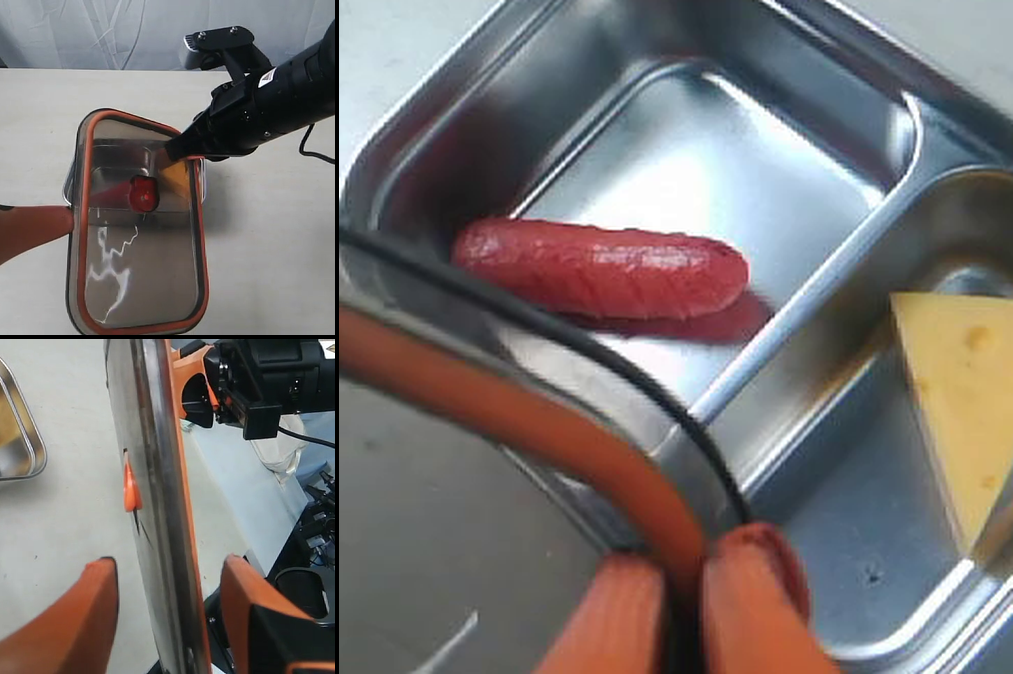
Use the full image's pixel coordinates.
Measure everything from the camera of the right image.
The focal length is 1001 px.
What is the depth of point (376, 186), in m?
0.304
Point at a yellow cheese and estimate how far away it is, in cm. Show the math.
Pixel: (977, 383)
Edges: (964, 553), (988, 296)
Apparent size = sqrt((988 - 964)**2 + (553 - 296)**2) = 258 px
Actual size ~ 7.0 cm
Depth = focal length * actual size / apparent size = 1001 * 7.0 / 258 = 27.2 cm
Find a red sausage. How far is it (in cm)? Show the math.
Pixel: (600, 273)
Edges: (451, 257), (745, 286)
Apparent size = sqrt((745 - 451)**2 + (286 - 257)**2) = 295 px
Actual size ~ 9.4 cm
Depth = focal length * actual size / apparent size = 1001 * 9.4 / 295 = 31.9 cm
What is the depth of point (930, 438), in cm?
27.5
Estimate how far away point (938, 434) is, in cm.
27.0
